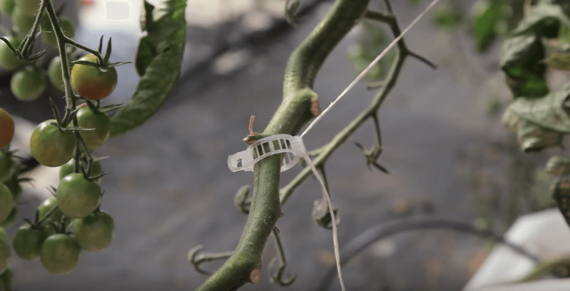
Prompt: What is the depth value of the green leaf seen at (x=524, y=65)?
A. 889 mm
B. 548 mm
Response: B.

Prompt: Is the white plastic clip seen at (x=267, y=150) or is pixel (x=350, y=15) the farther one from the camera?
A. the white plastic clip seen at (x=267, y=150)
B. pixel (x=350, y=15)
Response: B.

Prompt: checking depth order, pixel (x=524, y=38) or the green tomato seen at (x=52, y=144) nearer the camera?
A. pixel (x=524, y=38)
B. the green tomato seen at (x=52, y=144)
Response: B.

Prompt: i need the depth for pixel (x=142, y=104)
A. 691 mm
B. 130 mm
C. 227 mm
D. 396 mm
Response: D.

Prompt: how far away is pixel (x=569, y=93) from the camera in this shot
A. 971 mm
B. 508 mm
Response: B.

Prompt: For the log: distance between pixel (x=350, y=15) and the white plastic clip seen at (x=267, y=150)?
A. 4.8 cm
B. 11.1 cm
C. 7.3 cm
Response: B.

